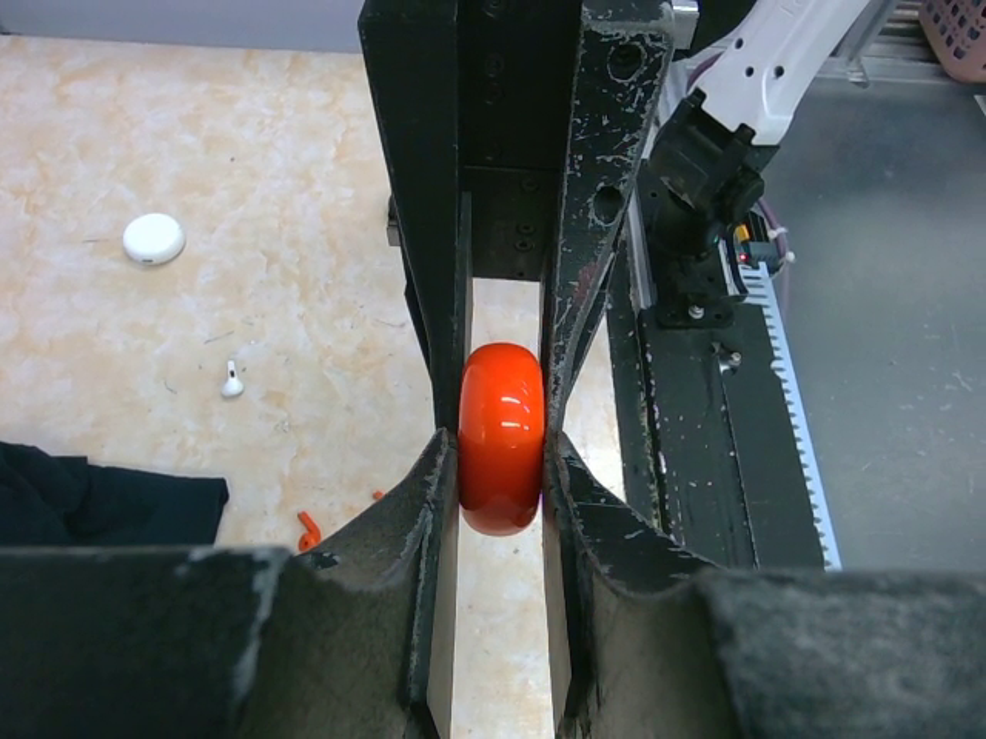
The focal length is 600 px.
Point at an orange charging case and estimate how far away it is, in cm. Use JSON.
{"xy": [501, 416], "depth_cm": 13.3}
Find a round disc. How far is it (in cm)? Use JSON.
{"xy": [154, 237], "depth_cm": 52.1}
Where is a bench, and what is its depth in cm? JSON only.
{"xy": [231, 139], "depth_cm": 60.2}
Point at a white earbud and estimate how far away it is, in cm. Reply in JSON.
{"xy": [231, 381], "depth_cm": 47.4}
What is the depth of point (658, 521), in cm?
46.0
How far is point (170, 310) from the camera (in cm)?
50.9
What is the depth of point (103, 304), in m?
0.507
